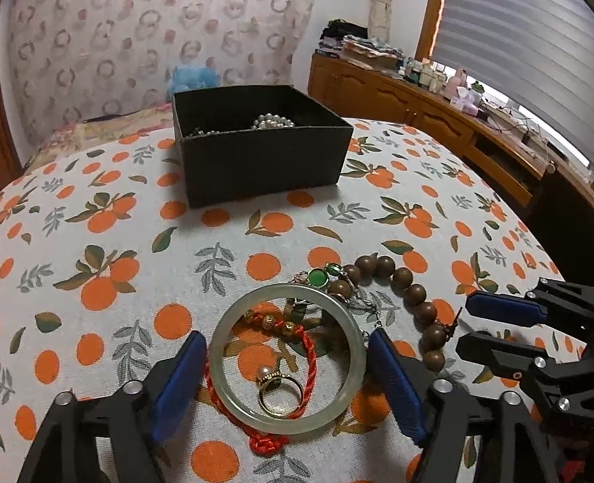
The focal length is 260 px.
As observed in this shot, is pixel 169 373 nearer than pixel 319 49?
Yes

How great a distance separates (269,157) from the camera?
7.05 inches

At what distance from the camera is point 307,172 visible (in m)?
0.206

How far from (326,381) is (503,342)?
0.096 m

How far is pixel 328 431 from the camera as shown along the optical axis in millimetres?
98

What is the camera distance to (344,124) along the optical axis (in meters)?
0.197

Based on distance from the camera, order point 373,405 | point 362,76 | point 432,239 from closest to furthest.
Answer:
point 373,405
point 432,239
point 362,76

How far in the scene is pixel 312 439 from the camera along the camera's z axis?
0.310 ft

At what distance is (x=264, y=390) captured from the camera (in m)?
0.108

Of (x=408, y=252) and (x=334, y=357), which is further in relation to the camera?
(x=408, y=252)

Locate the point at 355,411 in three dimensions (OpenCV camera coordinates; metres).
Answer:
(0.029, 0.081, 0.106)

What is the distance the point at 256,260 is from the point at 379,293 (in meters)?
0.079

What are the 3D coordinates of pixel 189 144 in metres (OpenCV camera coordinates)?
(-0.065, -0.060, 0.144)

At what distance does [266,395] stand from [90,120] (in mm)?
1504

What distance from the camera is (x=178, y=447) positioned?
0.265 ft

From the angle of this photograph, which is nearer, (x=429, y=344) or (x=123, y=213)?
(x=429, y=344)

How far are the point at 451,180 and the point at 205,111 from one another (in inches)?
11.99

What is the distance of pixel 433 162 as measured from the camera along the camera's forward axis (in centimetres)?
32.3

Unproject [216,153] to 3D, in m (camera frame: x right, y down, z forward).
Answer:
(-0.051, -0.057, 0.158)

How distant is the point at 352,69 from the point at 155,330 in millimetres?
1989

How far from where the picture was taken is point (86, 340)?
10.3 centimetres

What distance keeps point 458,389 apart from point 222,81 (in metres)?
2.189

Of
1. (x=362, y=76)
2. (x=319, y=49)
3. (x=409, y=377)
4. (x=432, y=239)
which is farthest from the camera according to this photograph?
(x=319, y=49)
